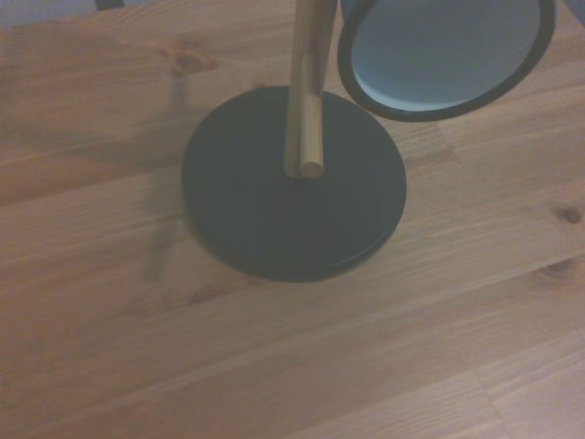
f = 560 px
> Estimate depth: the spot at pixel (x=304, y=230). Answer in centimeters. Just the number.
43.7
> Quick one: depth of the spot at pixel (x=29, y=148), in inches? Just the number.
18.9
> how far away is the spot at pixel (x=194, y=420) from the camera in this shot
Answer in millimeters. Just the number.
383
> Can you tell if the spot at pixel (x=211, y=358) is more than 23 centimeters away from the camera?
Yes.
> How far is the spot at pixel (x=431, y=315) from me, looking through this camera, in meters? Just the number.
0.428
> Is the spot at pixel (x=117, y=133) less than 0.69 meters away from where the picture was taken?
Yes.
